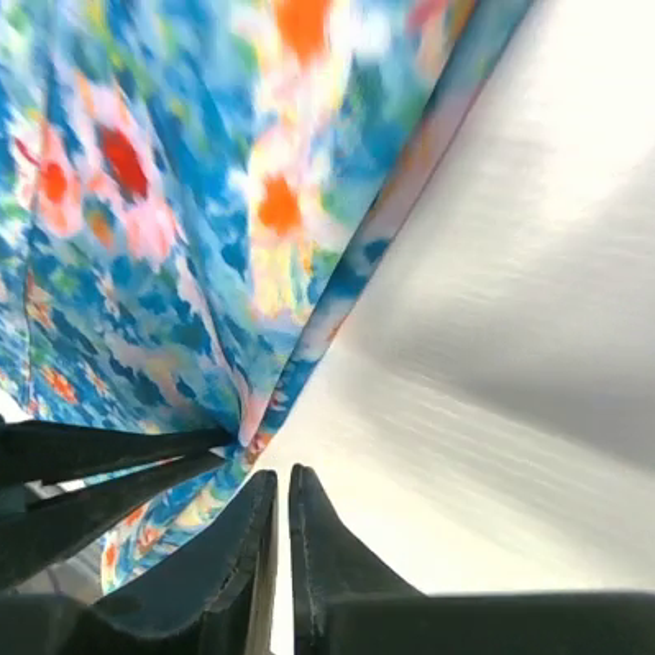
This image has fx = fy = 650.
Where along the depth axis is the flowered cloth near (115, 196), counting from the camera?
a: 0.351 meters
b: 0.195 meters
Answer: b
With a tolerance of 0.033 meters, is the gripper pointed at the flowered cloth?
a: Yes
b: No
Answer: b
